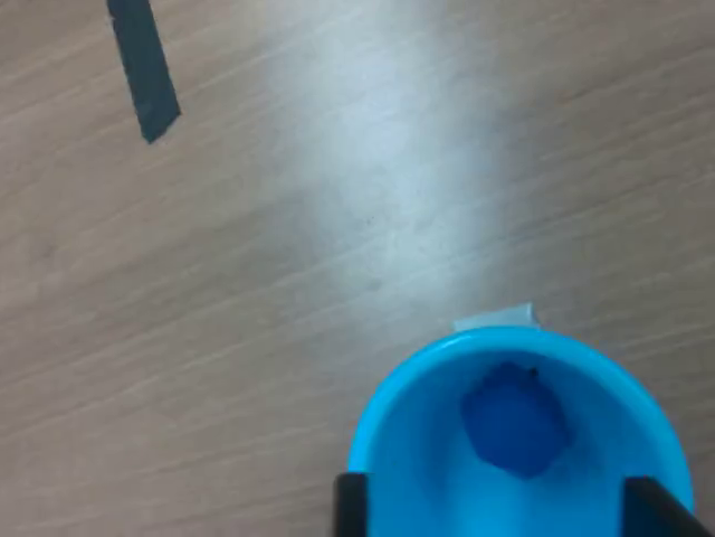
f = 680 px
<question>Do you know how wide the dark blue cube is? Roughly is fine.</question>
<answer>Close to 4 centimeters.</answer>
<question>Where along the depth axis is the blue cup, counting from the camera? Roughly is fine.</question>
<answer>24 centimeters from the camera.</answer>
<question>Which is at a greater distance from the camera, the dark blue cube or the dark tape strip?</question>
<answer>The dark tape strip is further.</answer>
